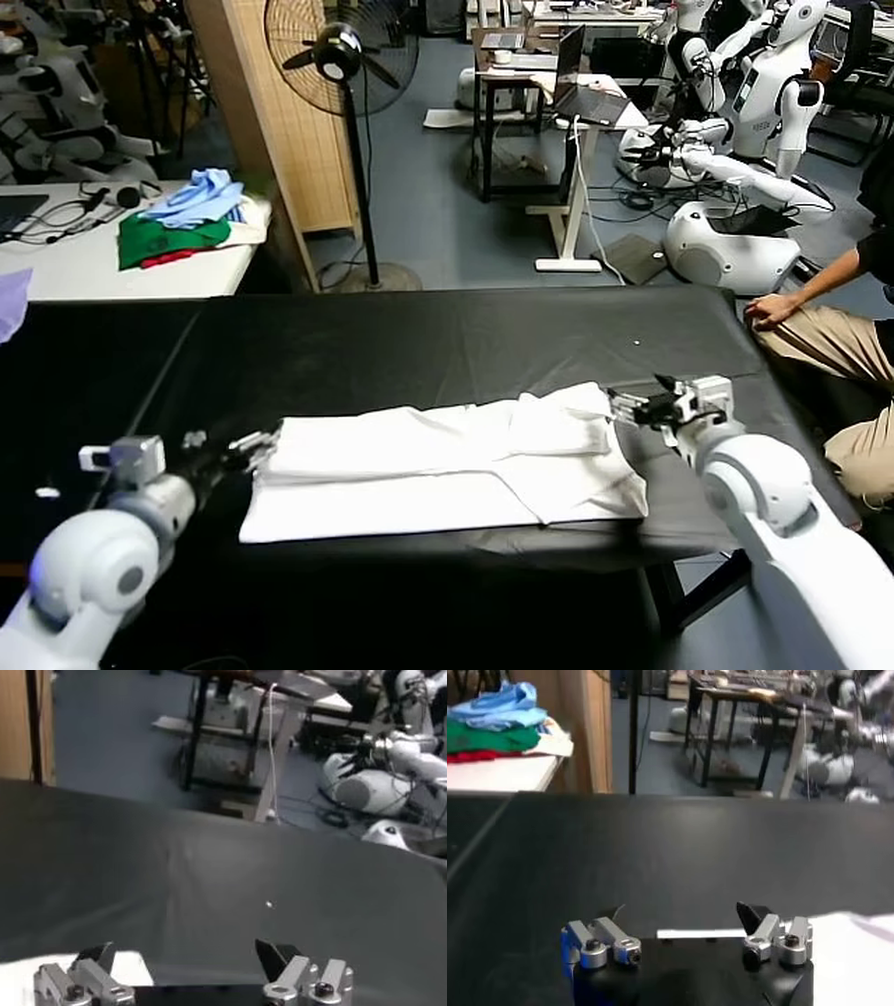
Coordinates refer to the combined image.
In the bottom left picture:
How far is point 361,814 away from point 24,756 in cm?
210.1

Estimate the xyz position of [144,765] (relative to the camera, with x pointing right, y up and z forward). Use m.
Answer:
(-0.566, 0.516, 2.668)

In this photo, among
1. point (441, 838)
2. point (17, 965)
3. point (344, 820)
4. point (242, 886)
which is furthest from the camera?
point (344, 820)

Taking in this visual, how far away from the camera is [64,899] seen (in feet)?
1.187

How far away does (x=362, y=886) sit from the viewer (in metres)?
0.491

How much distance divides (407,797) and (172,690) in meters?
3.113

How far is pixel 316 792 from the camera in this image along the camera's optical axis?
9.416ft

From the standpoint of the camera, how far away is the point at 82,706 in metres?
3.490

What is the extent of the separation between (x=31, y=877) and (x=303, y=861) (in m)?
0.335

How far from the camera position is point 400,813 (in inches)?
103.79

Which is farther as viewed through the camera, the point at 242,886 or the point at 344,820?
the point at 344,820

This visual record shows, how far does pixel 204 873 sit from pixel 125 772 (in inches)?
87.44

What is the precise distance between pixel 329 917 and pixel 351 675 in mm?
3135

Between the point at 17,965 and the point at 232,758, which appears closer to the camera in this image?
the point at 17,965

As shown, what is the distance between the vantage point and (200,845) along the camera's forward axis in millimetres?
494

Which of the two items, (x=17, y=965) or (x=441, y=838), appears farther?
(x=441, y=838)

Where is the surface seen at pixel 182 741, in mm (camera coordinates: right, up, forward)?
(-354, 798, 3197)

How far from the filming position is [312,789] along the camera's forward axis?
2.898 meters

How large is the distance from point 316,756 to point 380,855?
3095mm

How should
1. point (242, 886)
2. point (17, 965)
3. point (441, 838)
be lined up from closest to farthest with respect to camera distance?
point (17, 965) < point (242, 886) < point (441, 838)

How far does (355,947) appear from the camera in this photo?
398 mm

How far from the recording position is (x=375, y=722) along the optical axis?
355.7 centimetres

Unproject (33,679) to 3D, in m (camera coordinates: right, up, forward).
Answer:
(-0.649, 0.543, 1.245)
